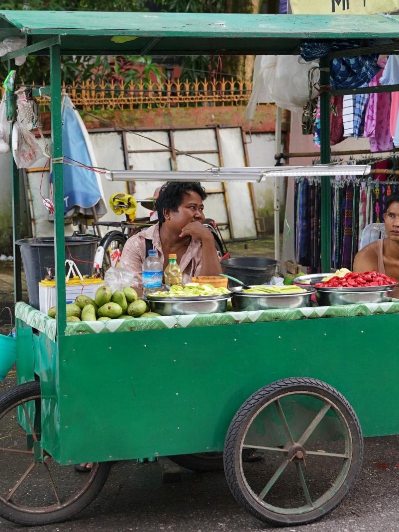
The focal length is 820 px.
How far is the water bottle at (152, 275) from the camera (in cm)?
398.2
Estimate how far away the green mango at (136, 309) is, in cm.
355.1
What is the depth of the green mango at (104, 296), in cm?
357.4
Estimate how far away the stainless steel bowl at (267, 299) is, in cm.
369.9
